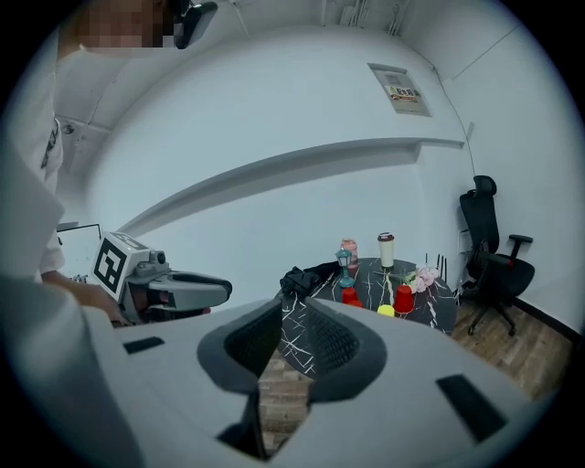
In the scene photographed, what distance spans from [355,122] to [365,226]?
0.69 m

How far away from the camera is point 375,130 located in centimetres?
67.7

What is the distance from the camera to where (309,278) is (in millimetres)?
711

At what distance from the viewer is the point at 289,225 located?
0.95m

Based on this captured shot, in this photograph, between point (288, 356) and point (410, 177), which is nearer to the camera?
point (288, 356)

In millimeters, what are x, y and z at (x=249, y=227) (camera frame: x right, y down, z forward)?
(-296, -36, 972)

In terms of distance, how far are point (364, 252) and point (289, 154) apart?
2.780ft

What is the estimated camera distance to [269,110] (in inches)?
27.72

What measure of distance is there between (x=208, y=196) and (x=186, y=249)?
0.51 meters

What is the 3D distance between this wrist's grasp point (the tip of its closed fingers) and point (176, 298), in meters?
0.12

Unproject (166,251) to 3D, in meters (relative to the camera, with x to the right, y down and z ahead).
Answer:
(-1.200, 0.191, 1.061)

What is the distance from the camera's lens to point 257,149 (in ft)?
2.44

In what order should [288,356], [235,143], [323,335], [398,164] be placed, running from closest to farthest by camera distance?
1. [323,335]
2. [288,356]
3. [235,143]
4. [398,164]

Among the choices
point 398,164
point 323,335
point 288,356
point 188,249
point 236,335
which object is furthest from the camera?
point 188,249

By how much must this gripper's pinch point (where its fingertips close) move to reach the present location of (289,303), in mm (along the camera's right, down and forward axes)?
(-1, 279, 496)

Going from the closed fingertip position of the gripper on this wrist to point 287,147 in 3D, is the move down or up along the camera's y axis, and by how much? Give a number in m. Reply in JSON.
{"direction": "up", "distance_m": 0.546}

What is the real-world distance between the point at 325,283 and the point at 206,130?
125.9cm

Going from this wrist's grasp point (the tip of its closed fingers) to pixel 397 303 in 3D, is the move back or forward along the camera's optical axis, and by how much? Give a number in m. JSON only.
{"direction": "forward", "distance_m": 0.265}

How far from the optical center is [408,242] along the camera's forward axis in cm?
90.6

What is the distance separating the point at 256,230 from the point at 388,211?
98.5 centimetres

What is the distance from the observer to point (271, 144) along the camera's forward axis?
2.409 feet

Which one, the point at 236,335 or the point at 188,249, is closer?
the point at 236,335

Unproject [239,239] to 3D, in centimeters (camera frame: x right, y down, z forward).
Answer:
(-38.7, 5.8, 99.0)

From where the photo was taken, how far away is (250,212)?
0.96 metres

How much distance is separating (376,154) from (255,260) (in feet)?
3.93

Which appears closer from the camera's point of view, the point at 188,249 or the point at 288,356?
the point at 288,356

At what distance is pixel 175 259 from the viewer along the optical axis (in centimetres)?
106.3
